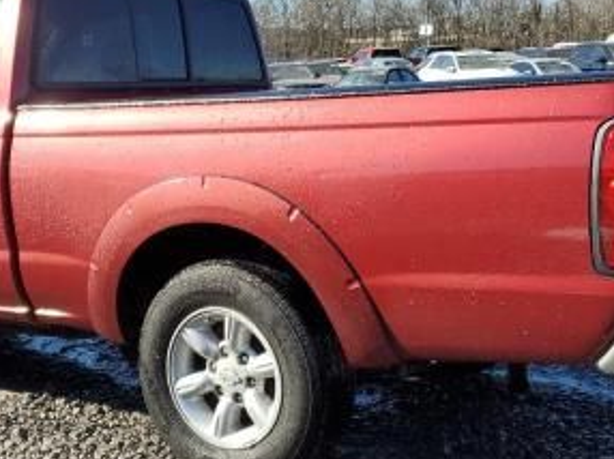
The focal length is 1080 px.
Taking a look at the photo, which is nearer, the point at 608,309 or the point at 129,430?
the point at 608,309

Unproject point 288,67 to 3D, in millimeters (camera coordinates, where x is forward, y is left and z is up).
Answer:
(39873, 681, 5903)

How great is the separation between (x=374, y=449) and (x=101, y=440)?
4.03 ft

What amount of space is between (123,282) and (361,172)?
1.25 metres

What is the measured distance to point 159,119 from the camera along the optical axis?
418 cm

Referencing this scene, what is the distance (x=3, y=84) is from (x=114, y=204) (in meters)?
0.85

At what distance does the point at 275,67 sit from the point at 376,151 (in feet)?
115

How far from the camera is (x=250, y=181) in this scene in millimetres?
3934

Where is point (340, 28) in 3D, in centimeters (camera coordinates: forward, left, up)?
(7711, -231, 1409)

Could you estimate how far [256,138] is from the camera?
3920mm

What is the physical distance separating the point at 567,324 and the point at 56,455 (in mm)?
2351

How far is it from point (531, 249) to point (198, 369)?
1505mm

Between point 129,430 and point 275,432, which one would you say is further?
point 129,430

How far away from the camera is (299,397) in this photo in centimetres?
394

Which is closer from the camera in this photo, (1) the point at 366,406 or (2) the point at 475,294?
(2) the point at 475,294

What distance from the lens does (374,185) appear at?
366cm

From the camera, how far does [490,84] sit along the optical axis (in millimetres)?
3480

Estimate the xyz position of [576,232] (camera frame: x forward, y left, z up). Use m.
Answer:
(3.34, -0.82, -0.01)

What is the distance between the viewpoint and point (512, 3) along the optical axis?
254ft

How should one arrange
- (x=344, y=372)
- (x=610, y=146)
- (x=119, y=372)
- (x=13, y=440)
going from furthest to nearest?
(x=119, y=372), (x=13, y=440), (x=344, y=372), (x=610, y=146)

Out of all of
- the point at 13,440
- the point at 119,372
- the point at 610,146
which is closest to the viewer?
the point at 610,146

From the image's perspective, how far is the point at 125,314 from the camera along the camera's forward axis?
446 centimetres

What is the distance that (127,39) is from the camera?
5.21 metres
